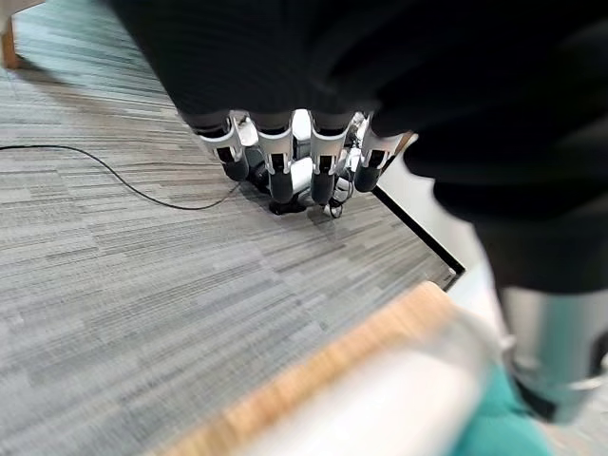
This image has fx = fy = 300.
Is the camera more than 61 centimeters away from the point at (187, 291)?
yes
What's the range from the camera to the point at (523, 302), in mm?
74 millimeters, roughly.
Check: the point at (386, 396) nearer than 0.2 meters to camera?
yes
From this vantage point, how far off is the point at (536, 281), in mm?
Maybe 66 millimeters.
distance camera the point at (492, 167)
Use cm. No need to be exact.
It's about 6 centimeters away.
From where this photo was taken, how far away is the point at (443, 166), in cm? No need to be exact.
The depth is 7 centimeters.
